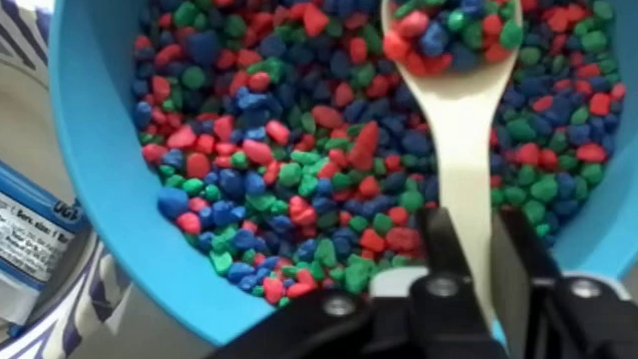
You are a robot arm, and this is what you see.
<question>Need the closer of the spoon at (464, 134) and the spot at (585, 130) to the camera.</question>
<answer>The spoon at (464, 134), by the look of it.</answer>
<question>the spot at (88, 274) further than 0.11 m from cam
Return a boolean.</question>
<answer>true</answer>
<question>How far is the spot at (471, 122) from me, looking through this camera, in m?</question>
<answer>Its depth is about 0.177 m.</answer>
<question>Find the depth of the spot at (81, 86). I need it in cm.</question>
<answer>20.5 cm from the camera.</answer>
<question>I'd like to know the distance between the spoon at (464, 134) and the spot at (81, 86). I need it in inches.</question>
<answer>Roughly 4.2 in.</answer>
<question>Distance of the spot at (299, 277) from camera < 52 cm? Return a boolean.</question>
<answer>true</answer>
